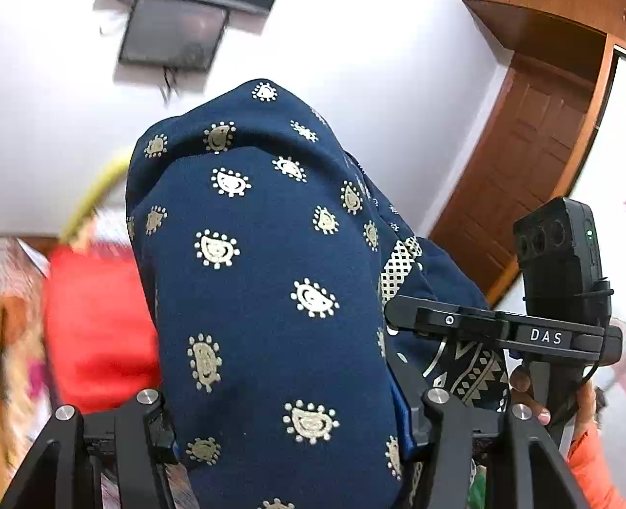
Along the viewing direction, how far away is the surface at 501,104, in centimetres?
The surface at 501,104 has a depth from the camera of 169.2 centimetres.
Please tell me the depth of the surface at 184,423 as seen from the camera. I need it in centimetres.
The camera sees the surface at 184,423 at a depth of 6.6 centimetres.
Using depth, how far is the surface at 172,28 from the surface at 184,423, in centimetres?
The direct distance between the surface at 172,28 and the surface at 184,423 works out to 127.5 centimetres.
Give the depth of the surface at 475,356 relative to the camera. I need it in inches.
The camera sees the surface at 475,356 at a depth of 5.3 inches.
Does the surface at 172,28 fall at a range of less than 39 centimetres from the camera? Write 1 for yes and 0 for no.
0
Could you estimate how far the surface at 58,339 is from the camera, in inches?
The estimated depth of the surface at 58,339 from the camera is 8.7 inches.
